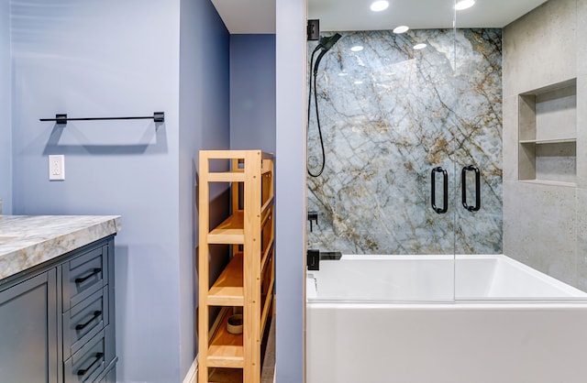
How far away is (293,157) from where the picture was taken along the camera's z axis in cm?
169

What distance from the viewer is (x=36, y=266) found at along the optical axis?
110cm

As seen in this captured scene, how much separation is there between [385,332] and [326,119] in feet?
4.37

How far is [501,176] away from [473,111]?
1.72 ft

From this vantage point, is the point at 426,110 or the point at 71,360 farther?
the point at 426,110

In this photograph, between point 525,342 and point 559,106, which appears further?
point 559,106

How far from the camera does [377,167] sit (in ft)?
7.74

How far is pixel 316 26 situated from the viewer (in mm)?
1916

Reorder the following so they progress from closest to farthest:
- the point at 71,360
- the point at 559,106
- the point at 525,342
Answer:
the point at 71,360, the point at 525,342, the point at 559,106

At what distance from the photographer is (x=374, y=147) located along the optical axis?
2367 millimetres

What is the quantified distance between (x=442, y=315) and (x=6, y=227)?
6.52 feet

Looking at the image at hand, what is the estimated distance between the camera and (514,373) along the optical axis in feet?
5.53

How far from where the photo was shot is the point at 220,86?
249 cm

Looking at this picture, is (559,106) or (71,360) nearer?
(71,360)

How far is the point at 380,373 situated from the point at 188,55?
1.93 meters

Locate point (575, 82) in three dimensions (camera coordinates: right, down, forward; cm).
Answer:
(176, -68, 210)

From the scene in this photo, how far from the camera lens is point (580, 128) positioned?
2074mm

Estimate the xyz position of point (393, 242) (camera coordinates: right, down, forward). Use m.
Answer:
(0.72, 0.36, 2.40)

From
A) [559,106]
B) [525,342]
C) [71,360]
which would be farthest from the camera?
[559,106]

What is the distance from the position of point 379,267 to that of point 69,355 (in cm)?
179

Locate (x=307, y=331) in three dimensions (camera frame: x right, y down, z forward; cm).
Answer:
(7, 71, 171)

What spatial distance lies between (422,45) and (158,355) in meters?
2.45

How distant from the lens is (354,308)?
172cm
